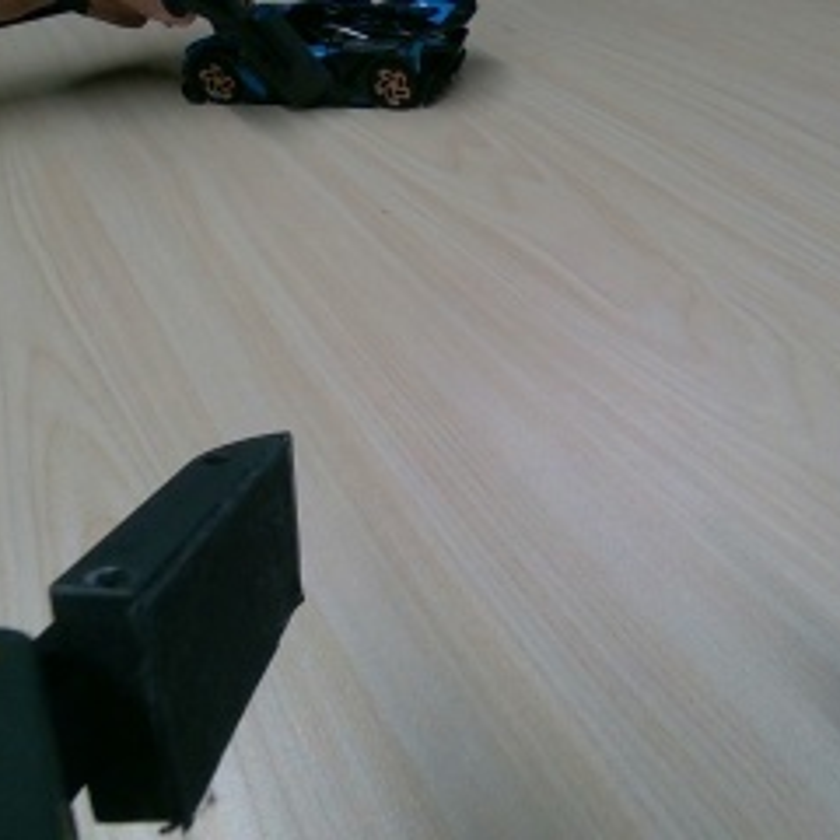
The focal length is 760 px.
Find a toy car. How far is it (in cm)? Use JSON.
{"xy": [386, 47], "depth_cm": 34.1}
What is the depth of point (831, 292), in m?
0.240
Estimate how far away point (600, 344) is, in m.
0.229
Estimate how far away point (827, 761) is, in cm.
14.1
